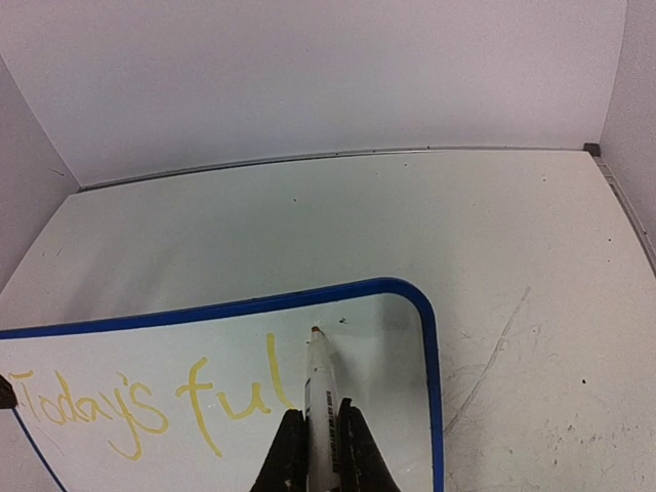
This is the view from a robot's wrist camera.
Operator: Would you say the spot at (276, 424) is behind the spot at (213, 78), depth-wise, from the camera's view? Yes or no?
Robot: No.
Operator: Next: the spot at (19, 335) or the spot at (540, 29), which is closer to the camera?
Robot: The spot at (19, 335) is the nearer one.
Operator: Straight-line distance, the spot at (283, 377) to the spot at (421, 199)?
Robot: My estimate is 35.3 cm.
